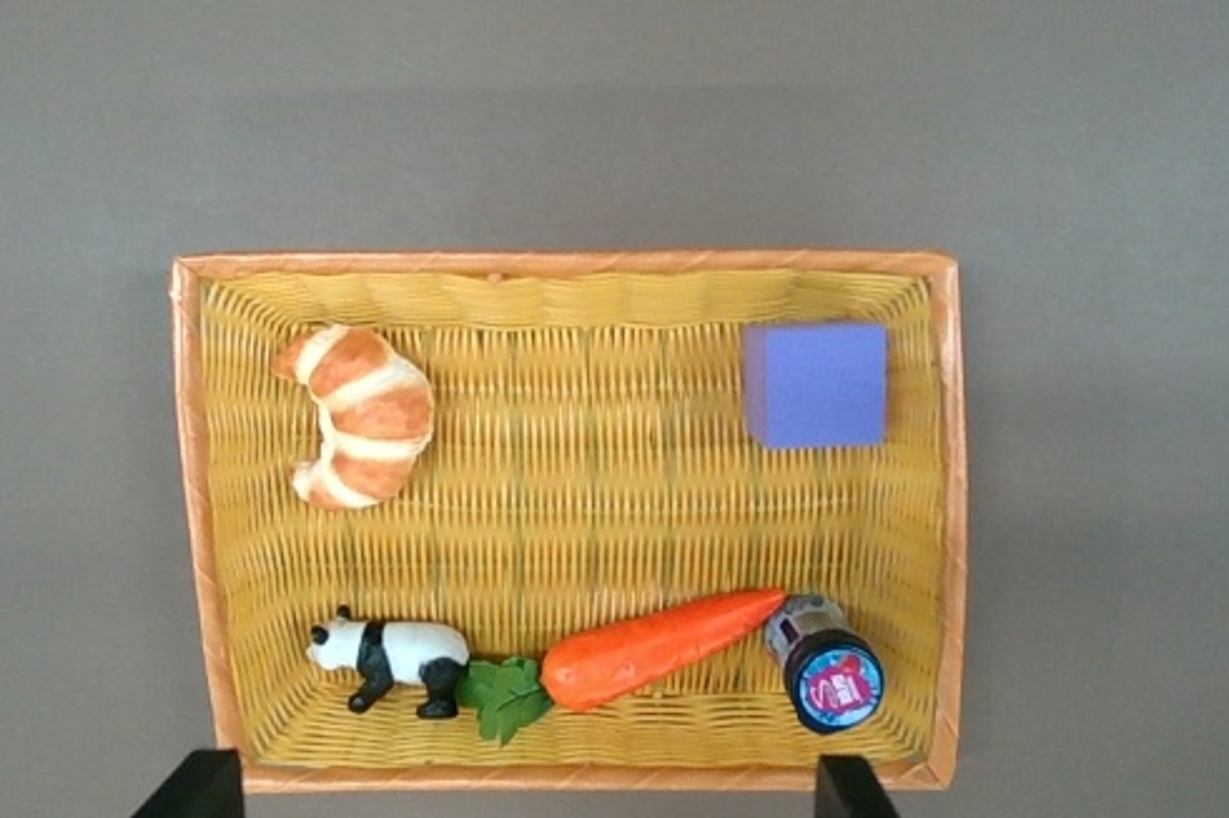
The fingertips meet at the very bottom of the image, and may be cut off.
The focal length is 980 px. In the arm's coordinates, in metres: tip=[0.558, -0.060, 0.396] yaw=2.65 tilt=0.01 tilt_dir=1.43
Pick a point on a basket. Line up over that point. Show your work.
Basket: at (590, 485)
Spot straight below the gripper: (570, 486)
Error right in the picture ≈ 0.011 m
Error up in the picture ≈ 0.000 m
Picture right, in the arm's axes = (cos(yaw), sin(yaw)) = (cos(2.65), sin(2.65)) = (-0.882, 0.472)
Picture up, in the arm's axes = (-sin(yaw), cos(yaw)) = (-0.472, -0.882)
Move = error right × picture right + error up × picture up = 0.011 × (-0.882, 0.472) + 0.000 × (-0.472, -0.882) = (-0.010, 0.005) m
Target = tip + move = (0.558, -0.060) + (-0.010, 0.005) = (0.548, -0.055) m
Distance to move = √((-0.010)² + 0.005²) = 0.011 m
Lined up to begin with (within 0.02 m)? 0.011 < 0.02, so yes
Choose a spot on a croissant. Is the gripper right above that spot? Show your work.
Croissant: at (372, 395)
Spot straight below the gripper: (570, 486)
Error right in the picture ≈ -0.101 m
Error up in the picture ≈ 0.057 m
Picture right, in the arm's axes = (cos(yaw), sin(yaw)) = (cos(2.65), sin(2.65)) = (-0.882, 0.472)
Picture up, in the arm's axes = (-sin(yaw), cos(yaw)) = (-0.472, -0.882)
Move = error right × picture right + error up × picture up = -0.101 × (-0.882, 0.472) + 0.057 × (-0.472, -0.882) = (0.062, -0.098) m
Target = tip + move = (0.558, -0.060) + (0.062, -0.098) = (0.620, -0.158) m
Distance to move = √(0.062² + (-0.098)²) = 0.116 m
Lined up (within 0.02 m)? 0.116 ≥ 0.02, so no
